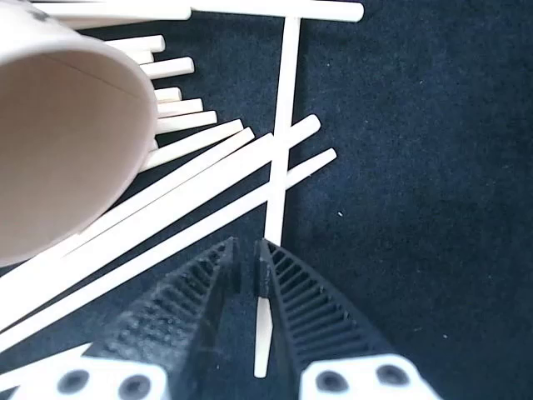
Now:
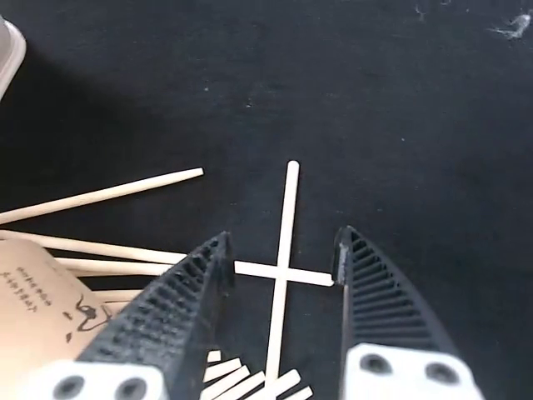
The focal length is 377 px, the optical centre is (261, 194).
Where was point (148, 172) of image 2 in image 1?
out of view
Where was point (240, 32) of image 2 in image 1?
out of view
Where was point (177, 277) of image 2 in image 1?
on the gripper
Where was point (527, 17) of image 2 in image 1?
out of view
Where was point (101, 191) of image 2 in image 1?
out of view
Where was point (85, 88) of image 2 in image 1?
out of view
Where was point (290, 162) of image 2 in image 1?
out of view
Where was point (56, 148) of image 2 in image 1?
out of view
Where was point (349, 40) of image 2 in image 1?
out of view
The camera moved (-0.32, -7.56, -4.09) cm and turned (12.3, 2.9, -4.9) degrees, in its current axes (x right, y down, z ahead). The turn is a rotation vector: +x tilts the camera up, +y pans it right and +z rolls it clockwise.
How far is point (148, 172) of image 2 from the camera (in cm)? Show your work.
In image 1: out of view, so can't triangulate
Estimated depth: about 21.2 cm
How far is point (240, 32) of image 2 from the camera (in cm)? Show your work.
In image 1: out of view, so can't triangulate
Estimated depth: about 23.6 cm
